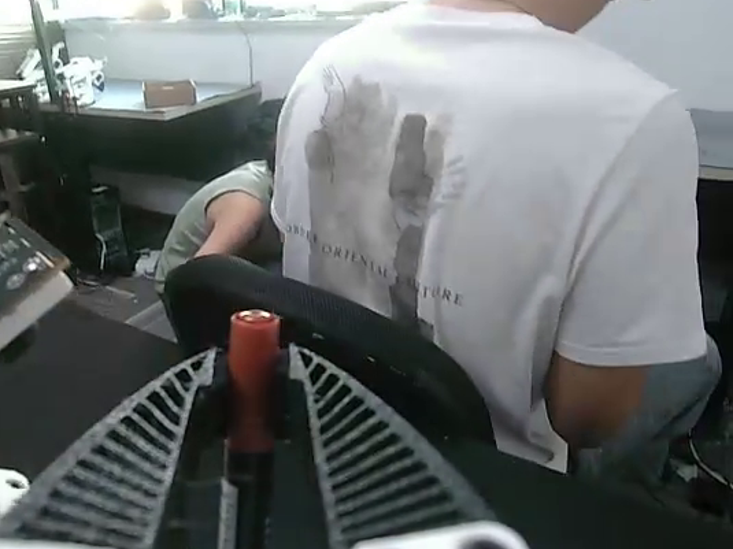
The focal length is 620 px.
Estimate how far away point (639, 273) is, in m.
0.47
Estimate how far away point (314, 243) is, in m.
0.65
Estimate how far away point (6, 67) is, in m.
3.07
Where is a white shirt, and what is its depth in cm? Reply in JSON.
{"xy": [485, 178], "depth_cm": 49.4}
